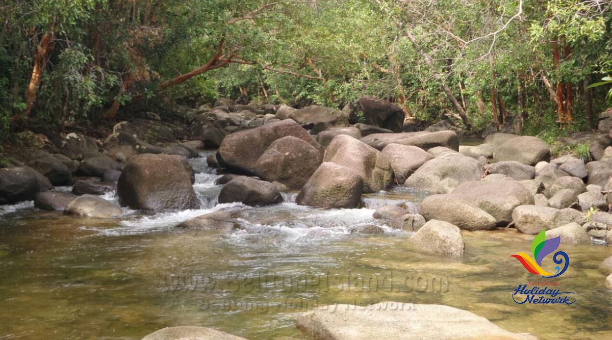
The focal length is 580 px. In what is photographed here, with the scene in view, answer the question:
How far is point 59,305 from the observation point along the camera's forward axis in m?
6.07

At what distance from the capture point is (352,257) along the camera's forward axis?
811 centimetres

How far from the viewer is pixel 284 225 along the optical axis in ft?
32.7

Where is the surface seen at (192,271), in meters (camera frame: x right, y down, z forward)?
(-1.44, 1.29, 7.39)

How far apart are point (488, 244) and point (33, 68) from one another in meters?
9.59

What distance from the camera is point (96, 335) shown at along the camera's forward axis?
529 cm

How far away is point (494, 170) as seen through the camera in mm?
13586

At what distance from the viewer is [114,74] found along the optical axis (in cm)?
1579

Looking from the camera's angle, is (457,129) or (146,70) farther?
(457,129)

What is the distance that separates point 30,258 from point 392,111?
1783 centimetres

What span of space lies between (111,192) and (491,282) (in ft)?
28.2

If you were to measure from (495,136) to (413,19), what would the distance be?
4444 millimetres

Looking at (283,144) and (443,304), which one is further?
(283,144)

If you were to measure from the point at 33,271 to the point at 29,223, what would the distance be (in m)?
3.18

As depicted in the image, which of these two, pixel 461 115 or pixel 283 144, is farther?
pixel 461 115

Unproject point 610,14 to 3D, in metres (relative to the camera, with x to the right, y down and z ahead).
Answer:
(6.28, -3.22, 12.04)

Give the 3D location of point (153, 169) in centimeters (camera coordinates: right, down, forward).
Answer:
(-298, -1, 1140)

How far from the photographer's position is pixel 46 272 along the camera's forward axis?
7.27m

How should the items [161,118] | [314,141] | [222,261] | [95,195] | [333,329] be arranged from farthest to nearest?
[161,118]
[314,141]
[95,195]
[222,261]
[333,329]

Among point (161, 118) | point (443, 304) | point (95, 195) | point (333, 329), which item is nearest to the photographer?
point (333, 329)

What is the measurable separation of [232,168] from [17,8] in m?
6.48

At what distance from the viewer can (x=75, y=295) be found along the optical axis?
6.39 metres

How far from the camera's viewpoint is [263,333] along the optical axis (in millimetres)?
5355
